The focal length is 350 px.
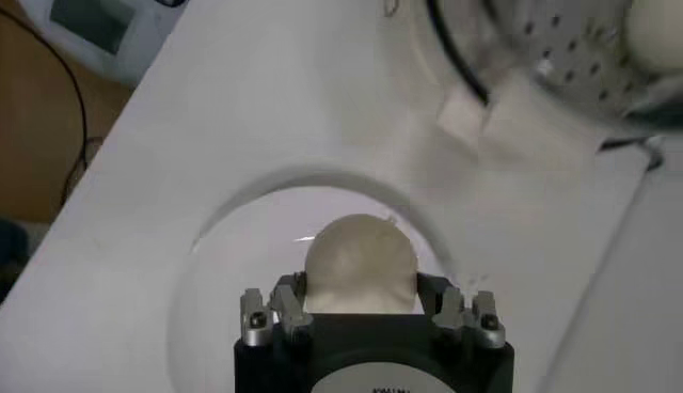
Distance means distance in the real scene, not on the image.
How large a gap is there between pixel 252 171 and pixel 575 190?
0.409 metres

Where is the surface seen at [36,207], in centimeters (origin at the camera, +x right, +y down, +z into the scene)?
(-96.0, 3.0, 107.7)

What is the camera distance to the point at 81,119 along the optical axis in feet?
3.512

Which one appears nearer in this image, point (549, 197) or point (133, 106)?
point (133, 106)

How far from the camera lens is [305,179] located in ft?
1.319

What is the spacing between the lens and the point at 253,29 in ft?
1.276

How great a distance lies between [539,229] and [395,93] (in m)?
0.253

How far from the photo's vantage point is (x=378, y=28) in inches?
16.10

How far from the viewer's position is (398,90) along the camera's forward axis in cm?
41.4

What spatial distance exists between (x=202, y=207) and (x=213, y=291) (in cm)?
9.3

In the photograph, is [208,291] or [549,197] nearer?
[208,291]

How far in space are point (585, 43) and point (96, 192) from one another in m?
0.490

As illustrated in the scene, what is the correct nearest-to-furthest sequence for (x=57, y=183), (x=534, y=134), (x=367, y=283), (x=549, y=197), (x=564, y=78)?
(x=367, y=283) → (x=534, y=134) → (x=564, y=78) → (x=549, y=197) → (x=57, y=183)

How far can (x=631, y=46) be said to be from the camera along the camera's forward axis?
0.294 meters

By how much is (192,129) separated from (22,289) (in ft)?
0.783

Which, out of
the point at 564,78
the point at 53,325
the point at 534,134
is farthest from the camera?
the point at 53,325

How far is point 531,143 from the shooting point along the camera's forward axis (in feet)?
0.768

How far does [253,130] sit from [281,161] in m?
0.046

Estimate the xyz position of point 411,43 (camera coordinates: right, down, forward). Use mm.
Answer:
(79, -184, 415)

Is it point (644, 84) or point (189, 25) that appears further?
point (189, 25)

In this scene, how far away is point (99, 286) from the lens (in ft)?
1.215

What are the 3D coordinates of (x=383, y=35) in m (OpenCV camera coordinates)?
(0.045, -0.191, 0.410)

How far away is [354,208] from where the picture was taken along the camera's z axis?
390mm
